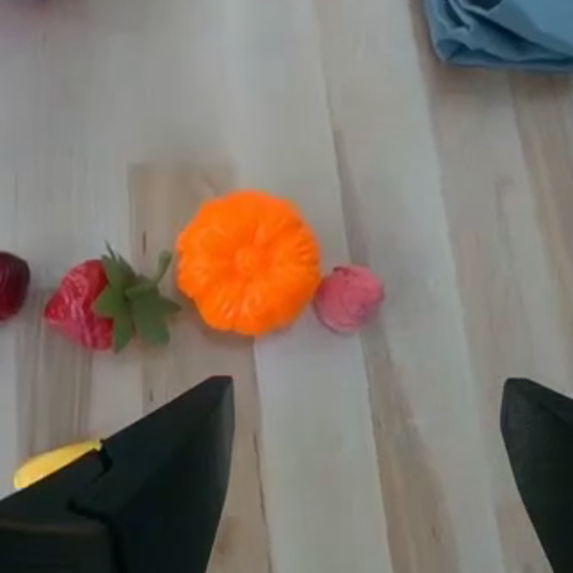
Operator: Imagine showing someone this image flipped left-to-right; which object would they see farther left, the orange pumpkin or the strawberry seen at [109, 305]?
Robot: The orange pumpkin.
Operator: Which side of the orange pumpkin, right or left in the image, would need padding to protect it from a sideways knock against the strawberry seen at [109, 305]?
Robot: Left.
